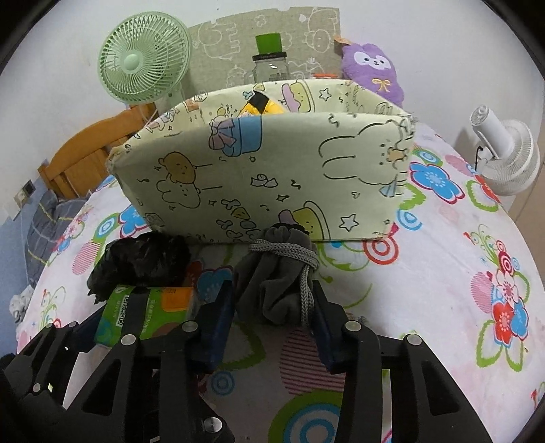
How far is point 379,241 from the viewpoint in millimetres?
149

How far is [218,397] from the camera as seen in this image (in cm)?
9.2

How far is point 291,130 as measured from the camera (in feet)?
0.291

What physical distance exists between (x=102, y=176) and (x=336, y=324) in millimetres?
975

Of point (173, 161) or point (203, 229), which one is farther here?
point (203, 229)

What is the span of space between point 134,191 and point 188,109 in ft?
0.445

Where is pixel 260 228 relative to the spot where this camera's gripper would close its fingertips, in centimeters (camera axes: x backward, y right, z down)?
(-1.6, -0.8, -4.0)

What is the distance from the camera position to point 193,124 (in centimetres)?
20.8

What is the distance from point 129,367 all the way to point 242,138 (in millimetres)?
107

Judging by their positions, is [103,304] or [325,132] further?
[103,304]

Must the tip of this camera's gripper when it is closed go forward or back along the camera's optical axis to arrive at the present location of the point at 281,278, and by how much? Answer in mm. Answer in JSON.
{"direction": "back", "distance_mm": 27}

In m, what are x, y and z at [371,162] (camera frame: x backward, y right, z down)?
(-0.096, 0.052, -0.037)

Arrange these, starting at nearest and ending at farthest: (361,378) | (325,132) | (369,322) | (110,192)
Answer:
(361,378) < (325,132) < (369,322) < (110,192)

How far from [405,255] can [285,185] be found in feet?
0.350

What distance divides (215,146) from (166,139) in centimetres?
2.9

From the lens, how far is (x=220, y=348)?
74 mm

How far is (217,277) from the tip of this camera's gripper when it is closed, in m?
0.045

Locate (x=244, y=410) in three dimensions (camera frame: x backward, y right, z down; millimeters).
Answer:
(-86, -15, 99)

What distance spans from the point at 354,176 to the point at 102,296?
0.200m

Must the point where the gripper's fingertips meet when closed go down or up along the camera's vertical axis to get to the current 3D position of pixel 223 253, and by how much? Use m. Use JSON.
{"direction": "up", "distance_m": 0.021}

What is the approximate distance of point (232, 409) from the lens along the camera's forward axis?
0.284 feet

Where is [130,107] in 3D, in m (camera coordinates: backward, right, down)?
(-0.450, -0.431, -0.386)

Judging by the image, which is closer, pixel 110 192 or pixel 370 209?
pixel 370 209

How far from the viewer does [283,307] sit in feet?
0.315

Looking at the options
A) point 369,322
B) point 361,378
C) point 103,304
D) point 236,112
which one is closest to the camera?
point 361,378

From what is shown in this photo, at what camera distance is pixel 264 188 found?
118mm

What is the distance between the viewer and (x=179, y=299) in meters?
0.111
